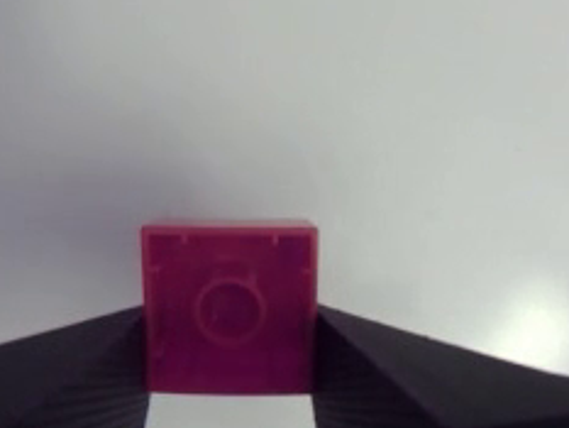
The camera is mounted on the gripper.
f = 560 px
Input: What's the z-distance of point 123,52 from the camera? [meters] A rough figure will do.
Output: ~0.16 meters.
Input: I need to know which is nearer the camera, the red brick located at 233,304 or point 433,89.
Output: The red brick located at 233,304.
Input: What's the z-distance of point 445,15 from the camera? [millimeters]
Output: ~163 millimeters.
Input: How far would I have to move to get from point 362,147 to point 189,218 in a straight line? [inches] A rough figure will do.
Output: ~2 inches.
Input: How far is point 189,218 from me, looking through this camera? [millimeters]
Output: ~160 millimeters.
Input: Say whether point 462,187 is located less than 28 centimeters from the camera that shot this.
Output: Yes.
